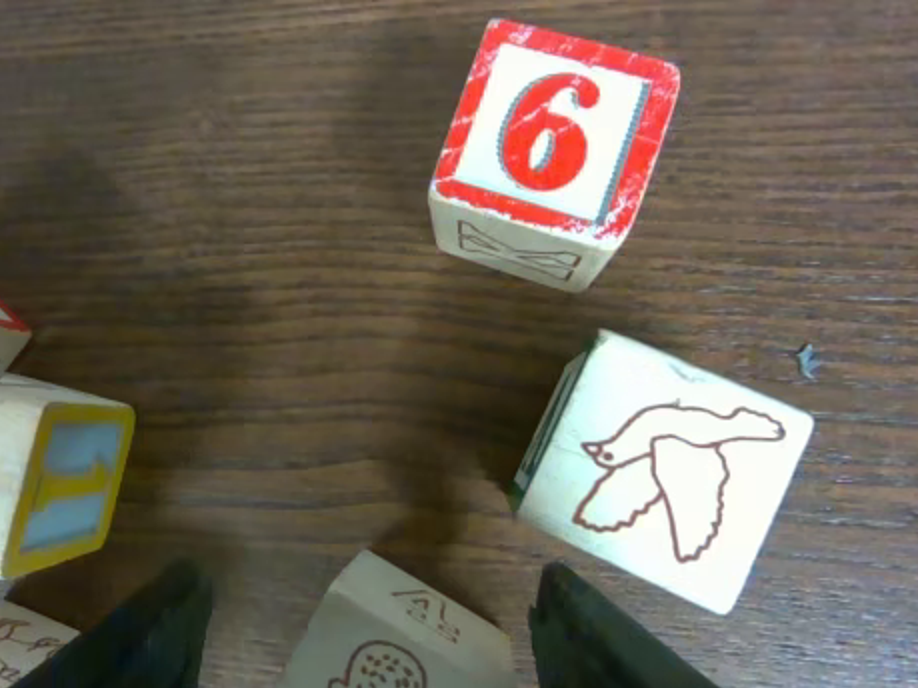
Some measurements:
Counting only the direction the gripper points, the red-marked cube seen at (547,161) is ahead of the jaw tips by 3 cm.
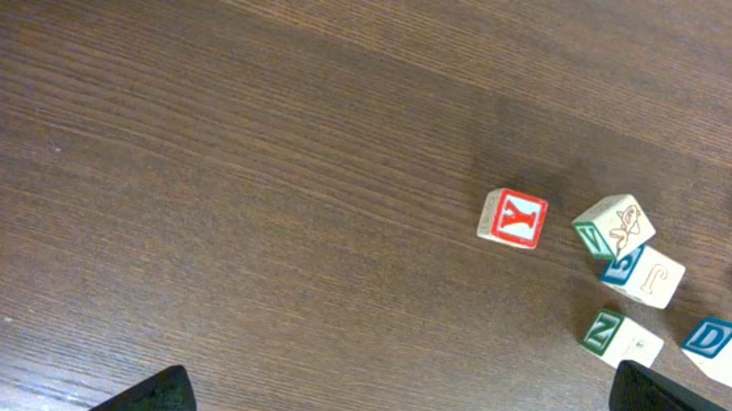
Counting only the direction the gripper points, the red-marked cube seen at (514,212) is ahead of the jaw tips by 16 cm.
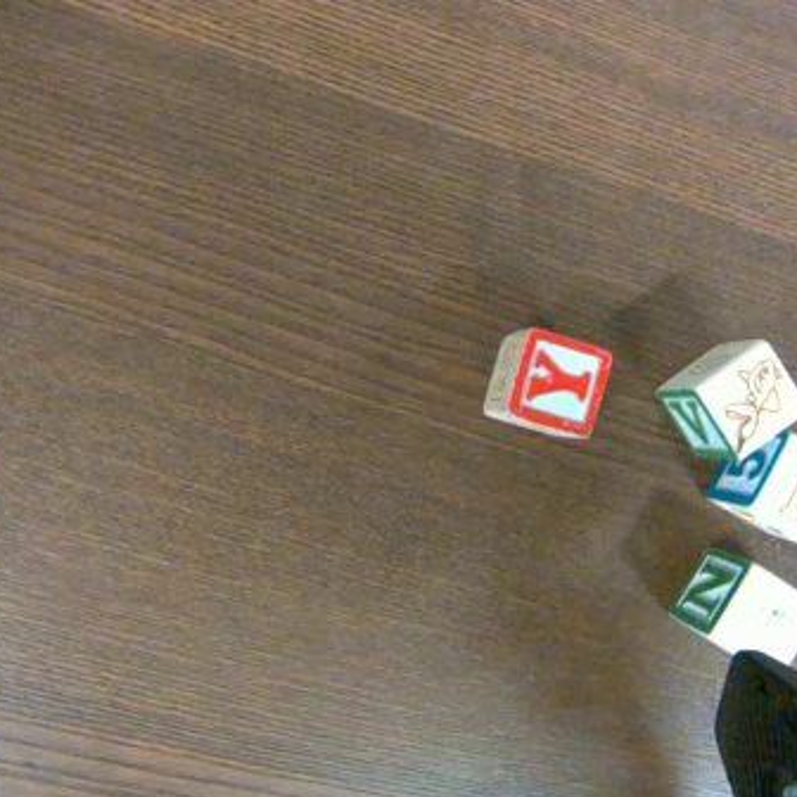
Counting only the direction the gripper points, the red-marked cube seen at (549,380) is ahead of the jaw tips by 16 cm.
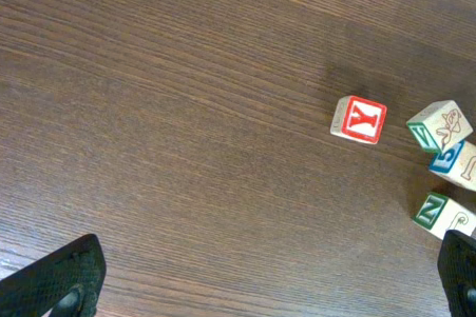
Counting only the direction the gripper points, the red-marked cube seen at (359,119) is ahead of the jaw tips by 16 cm.
